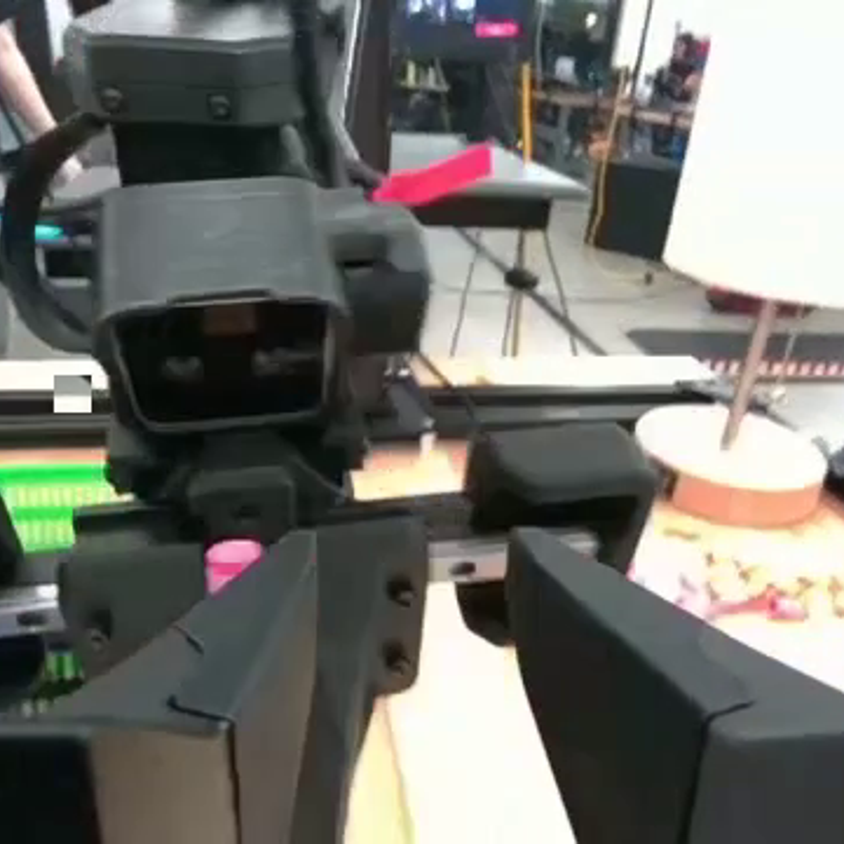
[request] Identify whether the green basket @ column 43, row 491 is left or right of the gripper in the image.
(A) left (B) right
[reply] (A)
[request] What's the approach distance from the fingertips to the green basket @ column 43, row 491?
(A) 34.4 cm (B) 70.7 cm
[reply] (A)
